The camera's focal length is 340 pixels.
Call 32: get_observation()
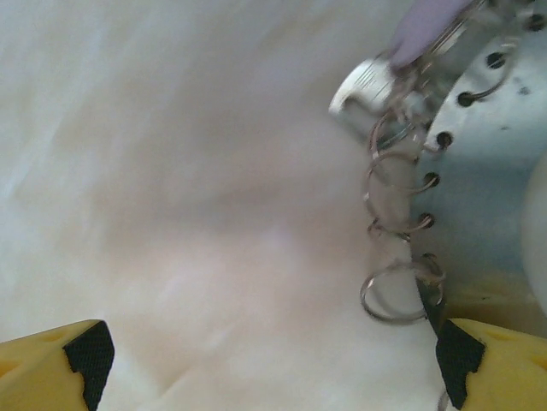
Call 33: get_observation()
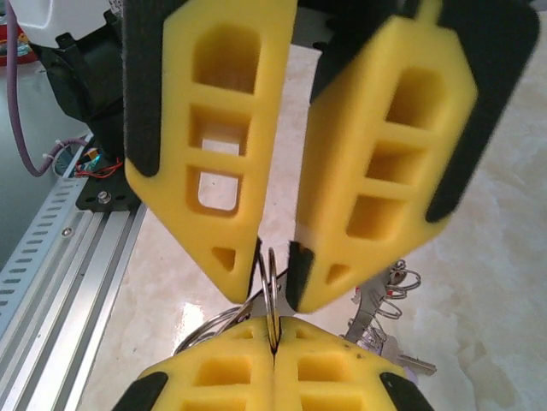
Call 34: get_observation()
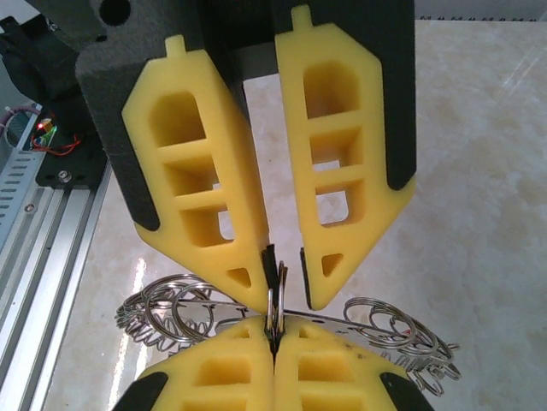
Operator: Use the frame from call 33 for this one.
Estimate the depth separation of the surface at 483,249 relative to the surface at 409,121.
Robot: 20.4 centimetres
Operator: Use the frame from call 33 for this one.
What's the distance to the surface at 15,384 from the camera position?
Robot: 25.1 centimetres
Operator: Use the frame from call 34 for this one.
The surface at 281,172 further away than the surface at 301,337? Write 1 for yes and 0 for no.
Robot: 1
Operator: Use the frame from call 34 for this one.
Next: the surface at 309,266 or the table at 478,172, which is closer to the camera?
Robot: the surface at 309,266
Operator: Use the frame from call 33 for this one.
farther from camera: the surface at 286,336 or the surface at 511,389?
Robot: the surface at 511,389
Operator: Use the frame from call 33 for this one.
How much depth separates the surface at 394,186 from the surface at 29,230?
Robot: 28.6 centimetres
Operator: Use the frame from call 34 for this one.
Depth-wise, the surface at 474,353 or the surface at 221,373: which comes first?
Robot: the surface at 221,373
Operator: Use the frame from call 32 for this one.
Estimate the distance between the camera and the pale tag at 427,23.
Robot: 9.5 centimetres
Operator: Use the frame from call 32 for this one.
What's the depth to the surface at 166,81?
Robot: 12.5 centimetres
